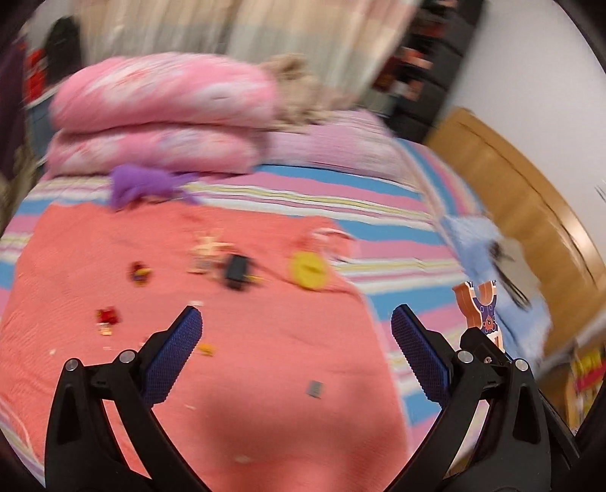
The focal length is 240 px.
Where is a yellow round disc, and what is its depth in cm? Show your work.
Position in the image: (308, 267)
Opposite edges: (309, 251), (309, 289)
Span in pixels = 289 − 251 = 38 px
Real span ≈ 7.7 cm
Distance from the camera = focal length × real span / span in pixels = 240 × 7.7 / 38 = 48.6 cm
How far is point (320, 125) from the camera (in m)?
0.775
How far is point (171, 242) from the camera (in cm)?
42.2
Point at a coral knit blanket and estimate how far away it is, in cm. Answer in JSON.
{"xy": [238, 414], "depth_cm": 26.3}
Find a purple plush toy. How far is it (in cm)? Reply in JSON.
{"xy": [133, 181], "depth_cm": 40.9}
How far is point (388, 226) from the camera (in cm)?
69.7
